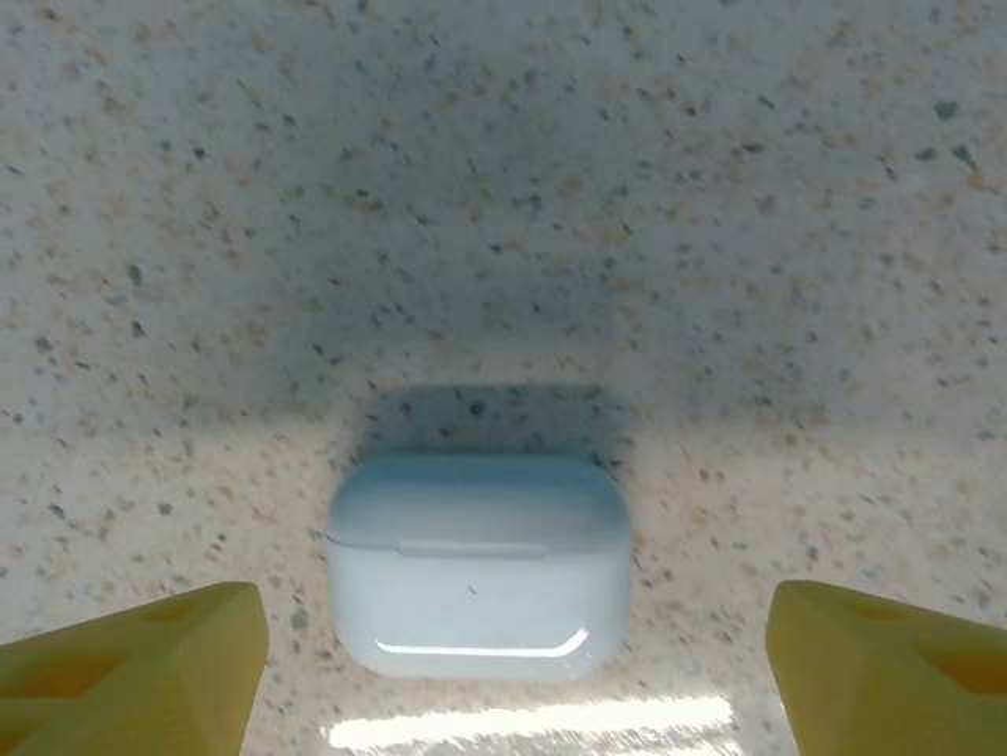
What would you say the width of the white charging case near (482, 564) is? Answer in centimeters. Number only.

5.8

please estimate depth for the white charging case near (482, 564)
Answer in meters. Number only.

0.113

